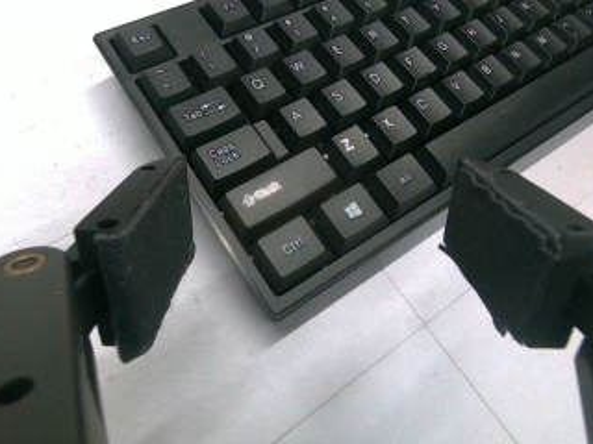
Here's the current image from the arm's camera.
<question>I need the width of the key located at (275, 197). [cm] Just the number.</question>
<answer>1.7</answer>
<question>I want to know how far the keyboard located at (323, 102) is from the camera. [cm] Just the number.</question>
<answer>14.9</answer>
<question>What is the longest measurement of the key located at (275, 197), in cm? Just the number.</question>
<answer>3.9</answer>
